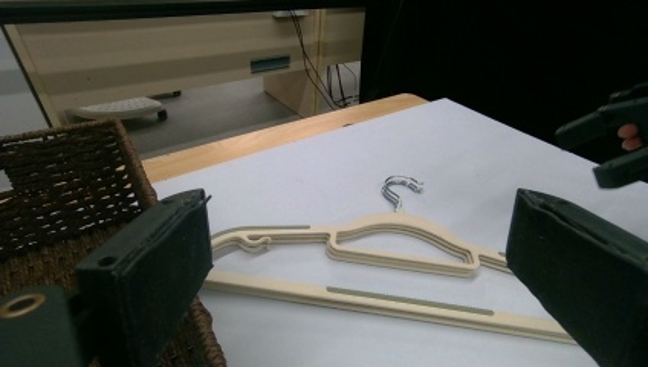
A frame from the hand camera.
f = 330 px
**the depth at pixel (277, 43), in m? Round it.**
1.57 m.

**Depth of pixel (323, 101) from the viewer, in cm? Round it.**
193 cm.

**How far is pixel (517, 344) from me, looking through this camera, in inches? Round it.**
11 in.

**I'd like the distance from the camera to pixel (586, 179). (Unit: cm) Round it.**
50 cm.

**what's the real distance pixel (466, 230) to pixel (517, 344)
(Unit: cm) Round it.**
14 cm.

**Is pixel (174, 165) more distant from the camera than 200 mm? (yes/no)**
Yes.

